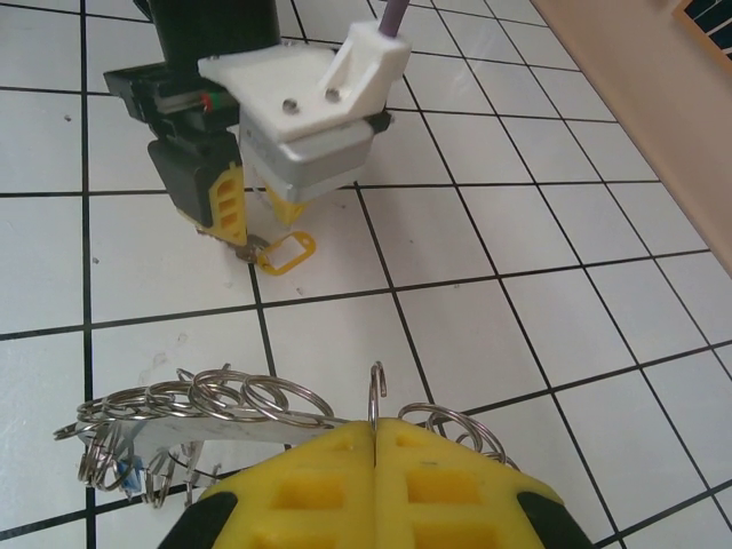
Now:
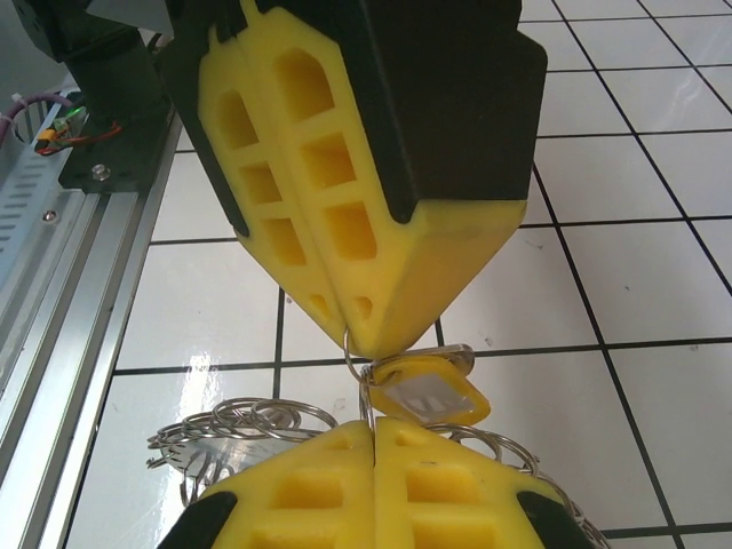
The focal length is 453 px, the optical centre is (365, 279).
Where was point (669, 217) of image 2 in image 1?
[442, 183]
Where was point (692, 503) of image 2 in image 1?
[450, 400]
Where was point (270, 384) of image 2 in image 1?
[80, 348]
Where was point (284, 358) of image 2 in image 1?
[94, 320]
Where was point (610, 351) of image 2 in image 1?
[397, 293]
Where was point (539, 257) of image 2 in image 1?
[342, 216]
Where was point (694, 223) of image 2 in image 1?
[460, 189]
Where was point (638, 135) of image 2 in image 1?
[423, 112]
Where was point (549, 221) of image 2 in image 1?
[351, 184]
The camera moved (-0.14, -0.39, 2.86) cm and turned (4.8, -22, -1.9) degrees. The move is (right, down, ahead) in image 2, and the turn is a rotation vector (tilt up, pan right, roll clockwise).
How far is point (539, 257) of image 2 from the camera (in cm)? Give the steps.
Match in image 1: (342, 216)
Lens distortion: small
Without the rotation = (342, 216) rotated by (-4.8, 22, 1.9) degrees = (523, 255)
Shift in x = 523 - 539 = -16 px
Pixels from centre = 523 - 365 = 158 px
Depth = (focal length · move right - pixels from centre · move ahead) / shift = (453 · (-0.14) - 158 · 2.86) / (-16) = (-63.42 - 451.88) / (-16) = -515.3 / (-16) = 32.2 cm
